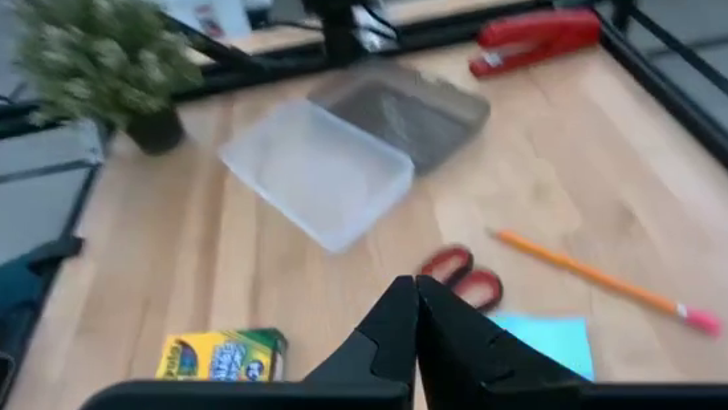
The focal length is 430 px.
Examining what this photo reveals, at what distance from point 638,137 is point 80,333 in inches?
24.57

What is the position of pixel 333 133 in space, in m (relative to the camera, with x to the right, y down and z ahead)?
(-0.038, -0.089, 0.540)

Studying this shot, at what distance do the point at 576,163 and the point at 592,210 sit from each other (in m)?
0.067

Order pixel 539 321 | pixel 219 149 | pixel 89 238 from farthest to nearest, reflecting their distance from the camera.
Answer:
pixel 219 149 > pixel 89 238 > pixel 539 321

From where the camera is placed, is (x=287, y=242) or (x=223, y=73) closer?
(x=287, y=242)

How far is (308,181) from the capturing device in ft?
1.659

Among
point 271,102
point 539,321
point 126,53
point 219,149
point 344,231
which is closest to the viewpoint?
point 539,321

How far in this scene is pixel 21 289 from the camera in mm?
463

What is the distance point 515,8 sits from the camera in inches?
26.80

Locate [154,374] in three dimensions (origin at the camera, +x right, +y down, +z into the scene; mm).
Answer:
(-186, 151, 376)

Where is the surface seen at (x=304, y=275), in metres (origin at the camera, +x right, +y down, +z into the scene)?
(-0.059, 0.070, 0.423)

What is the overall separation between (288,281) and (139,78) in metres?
0.279

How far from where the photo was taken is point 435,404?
0.083 m

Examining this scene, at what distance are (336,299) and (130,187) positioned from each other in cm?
33.2

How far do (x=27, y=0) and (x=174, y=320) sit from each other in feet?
1.192

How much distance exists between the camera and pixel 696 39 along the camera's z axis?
1983mm

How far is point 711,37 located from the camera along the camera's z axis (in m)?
1.975

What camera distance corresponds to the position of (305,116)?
564 mm

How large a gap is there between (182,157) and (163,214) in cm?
10.2

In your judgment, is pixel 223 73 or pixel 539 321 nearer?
pixel 539 321

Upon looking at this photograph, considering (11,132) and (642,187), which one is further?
(11,132)

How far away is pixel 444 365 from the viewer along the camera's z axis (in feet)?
0.247

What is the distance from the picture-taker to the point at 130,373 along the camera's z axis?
37.9 cm
